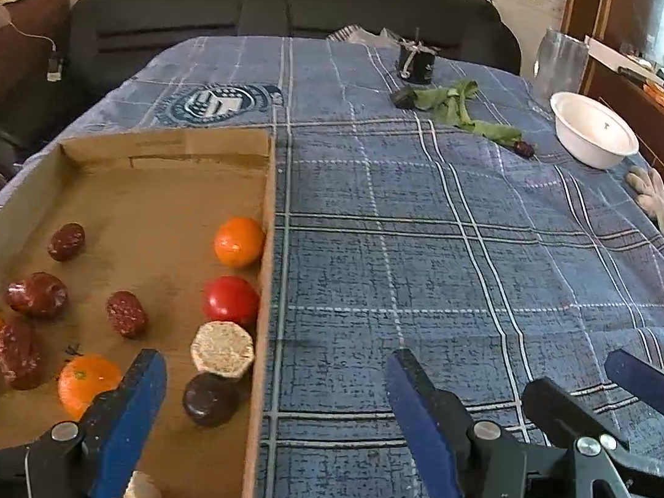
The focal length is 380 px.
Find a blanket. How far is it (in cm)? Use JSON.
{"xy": [463, 240], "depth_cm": 26.7}
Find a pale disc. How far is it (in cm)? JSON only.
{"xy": [224, 351], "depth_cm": 17.7}
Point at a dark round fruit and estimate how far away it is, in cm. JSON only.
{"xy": [210, 398], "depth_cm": 16.1}
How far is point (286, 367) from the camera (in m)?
0.196
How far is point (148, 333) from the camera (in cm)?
20.4
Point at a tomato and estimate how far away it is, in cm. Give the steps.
Position in the image: (232, 300)
Edges: (227, 322), (236, 275)
Size in pixels = sqrt((236 - 227)^2 + (322 - 275)^2) = 48 px
Physical size ≈ 2.6 cm
Distance = focal length * physical size / size in pixels = 380 * 2.6 / 48 = 20.6 cm
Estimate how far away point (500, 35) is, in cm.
103.4
